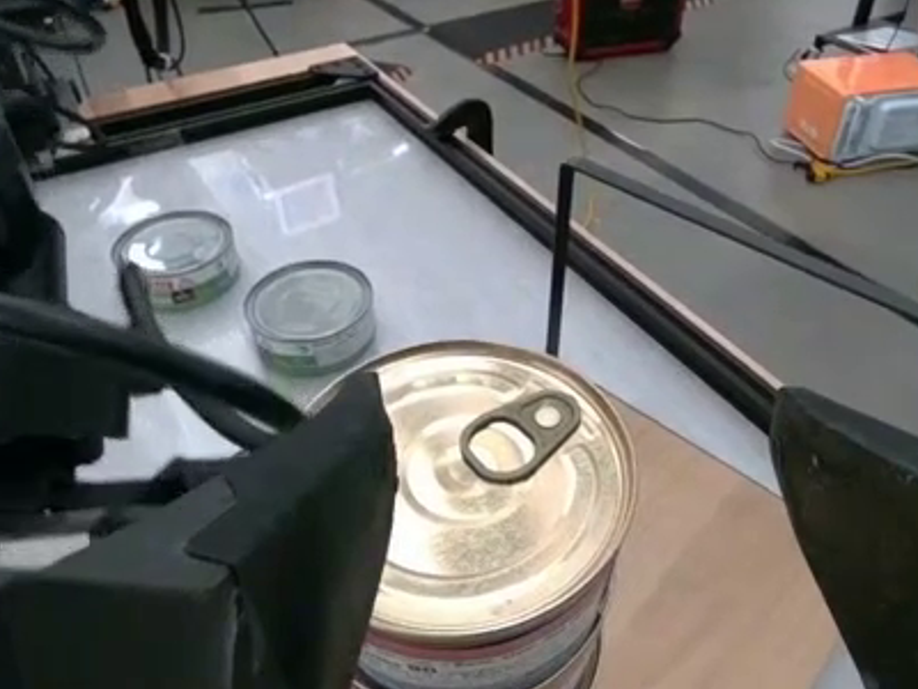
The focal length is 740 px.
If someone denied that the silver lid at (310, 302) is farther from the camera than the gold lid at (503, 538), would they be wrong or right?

wrong

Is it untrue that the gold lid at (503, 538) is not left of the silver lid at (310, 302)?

no

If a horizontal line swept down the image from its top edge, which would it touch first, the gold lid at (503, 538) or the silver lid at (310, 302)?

the silver lid

